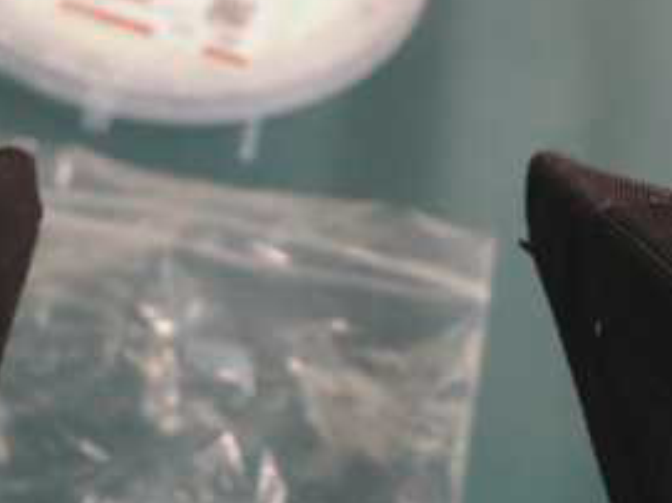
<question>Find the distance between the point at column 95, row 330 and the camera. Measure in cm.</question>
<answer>37.6 cm, roughly.</answer>
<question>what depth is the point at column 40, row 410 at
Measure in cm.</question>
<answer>It's roughly 36.2 cm from the lens.</answer>
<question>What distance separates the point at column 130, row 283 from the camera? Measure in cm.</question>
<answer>The depth is 38.5 cm.</answer>
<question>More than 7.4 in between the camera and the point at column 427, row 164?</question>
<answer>Yes</answer>
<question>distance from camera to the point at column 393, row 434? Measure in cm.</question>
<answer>That's 37.2 cm.</answer>
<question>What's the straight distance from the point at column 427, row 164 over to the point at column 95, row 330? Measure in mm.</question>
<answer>It comes to 101 mm.</answer>
